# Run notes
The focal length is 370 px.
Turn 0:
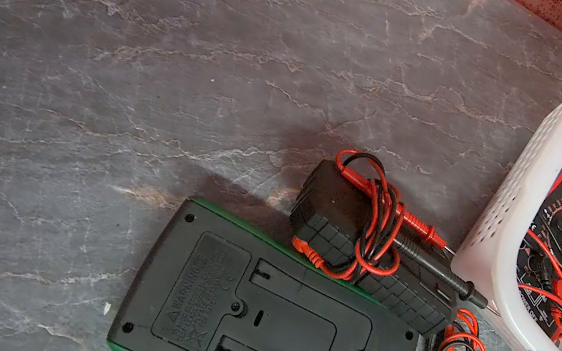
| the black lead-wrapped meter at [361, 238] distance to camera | 20 centimeters |
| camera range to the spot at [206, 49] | 28 centimeters |
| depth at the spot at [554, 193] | 26 centimeters |
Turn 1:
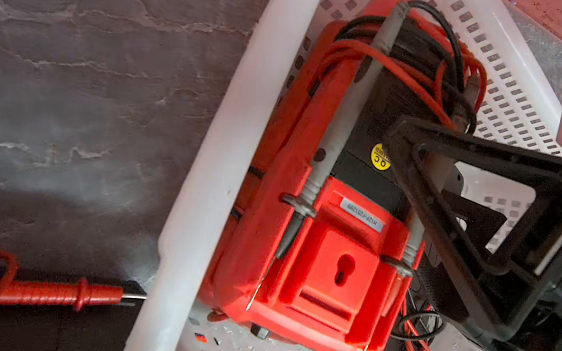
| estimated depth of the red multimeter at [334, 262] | 16 centimeters |
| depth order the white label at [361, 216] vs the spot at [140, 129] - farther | the spot at [140, 129] |
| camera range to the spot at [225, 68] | 24 centimeters |
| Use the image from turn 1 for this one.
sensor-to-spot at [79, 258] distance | 20 centimeters |
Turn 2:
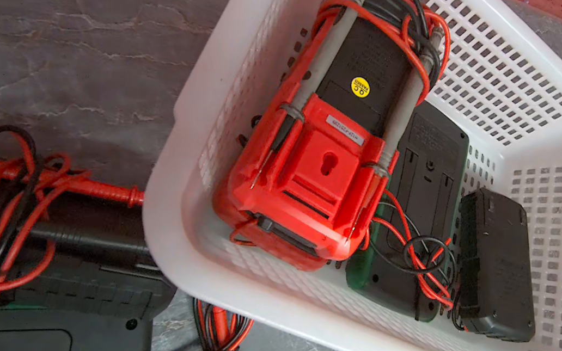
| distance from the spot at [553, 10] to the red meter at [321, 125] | 56 centimeters |
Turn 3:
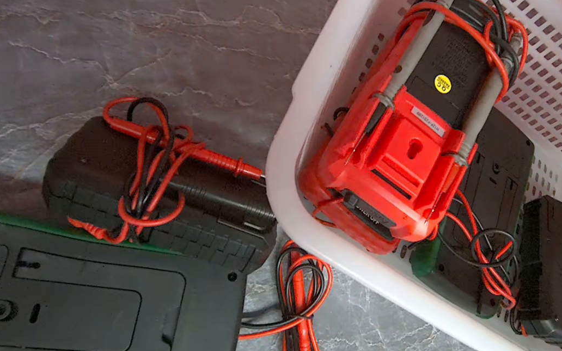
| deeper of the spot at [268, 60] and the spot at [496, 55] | the spot at [268, 60] |
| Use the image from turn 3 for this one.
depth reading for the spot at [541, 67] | 30 centimeters |
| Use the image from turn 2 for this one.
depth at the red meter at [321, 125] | 20 centimeters |
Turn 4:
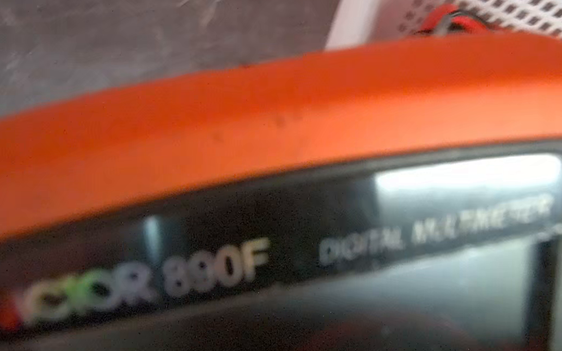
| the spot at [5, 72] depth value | 30 centimeters |
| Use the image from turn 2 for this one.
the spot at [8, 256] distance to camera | 17 centimeters |
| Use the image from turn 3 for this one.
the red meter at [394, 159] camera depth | 20 centimeters |
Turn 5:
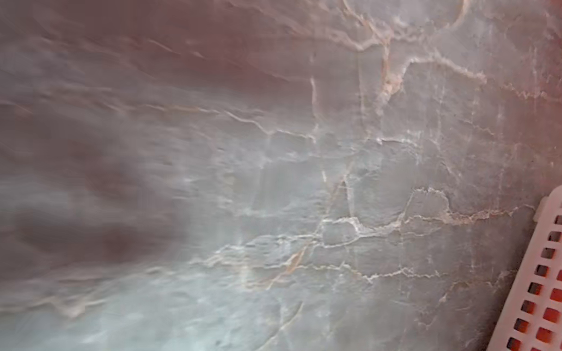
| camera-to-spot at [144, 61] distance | 12 centimeters |
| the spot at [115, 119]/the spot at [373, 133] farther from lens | the spot at [373, 133] |
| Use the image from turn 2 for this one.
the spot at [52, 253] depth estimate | 18 centimeters |
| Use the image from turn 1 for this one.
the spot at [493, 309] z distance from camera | 11 centimeters |
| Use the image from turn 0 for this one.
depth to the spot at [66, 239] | 24 centimeters |
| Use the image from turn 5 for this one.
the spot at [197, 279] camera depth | 13 centimeters |
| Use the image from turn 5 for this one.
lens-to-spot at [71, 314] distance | 12 centimeters |
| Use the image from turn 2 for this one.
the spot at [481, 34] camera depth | 28 centimeters |
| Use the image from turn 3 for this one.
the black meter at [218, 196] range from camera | 21 centimeters |
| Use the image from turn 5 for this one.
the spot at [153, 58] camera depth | 12 centimeters |
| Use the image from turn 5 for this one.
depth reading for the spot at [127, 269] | 12 centimeters |
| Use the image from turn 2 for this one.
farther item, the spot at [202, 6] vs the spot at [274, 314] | the spot at [202, 6] |
